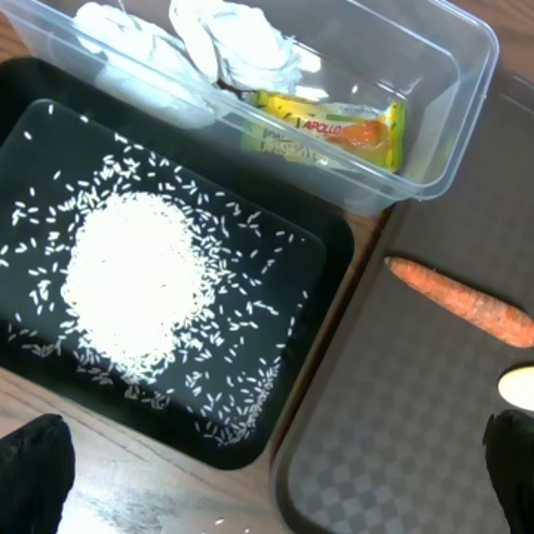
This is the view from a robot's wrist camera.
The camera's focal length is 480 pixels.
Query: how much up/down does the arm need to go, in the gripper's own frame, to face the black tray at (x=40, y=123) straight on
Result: Go 12 mm up.
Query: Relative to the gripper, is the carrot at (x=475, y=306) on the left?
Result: No.
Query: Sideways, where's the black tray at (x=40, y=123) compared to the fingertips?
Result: Approximately 173 mm left.
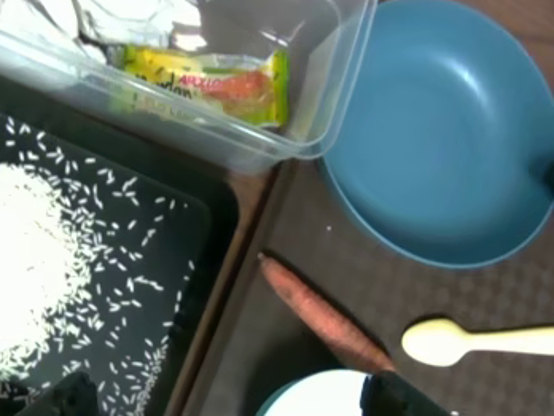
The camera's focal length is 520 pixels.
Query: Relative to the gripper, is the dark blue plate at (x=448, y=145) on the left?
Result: No.
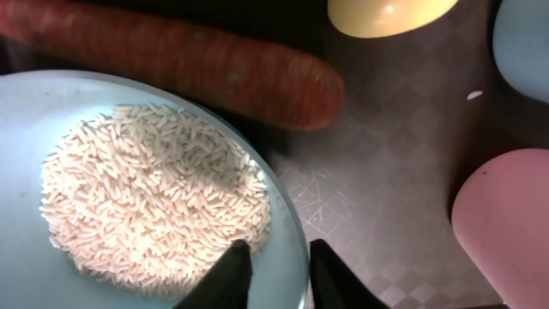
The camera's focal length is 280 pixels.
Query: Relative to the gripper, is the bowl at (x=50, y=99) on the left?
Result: Yes.
